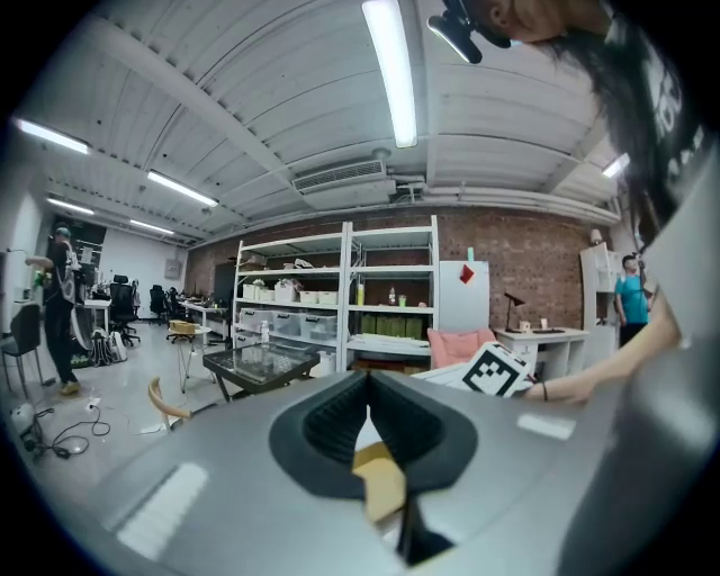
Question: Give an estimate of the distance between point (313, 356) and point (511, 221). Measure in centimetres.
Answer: Best guess: 315.5 centimetres.

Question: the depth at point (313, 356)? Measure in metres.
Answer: The depth is 1.205 metres.

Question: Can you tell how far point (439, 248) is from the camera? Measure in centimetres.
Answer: It's about 231.2 centimetres away.

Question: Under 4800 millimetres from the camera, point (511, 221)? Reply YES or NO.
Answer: YES

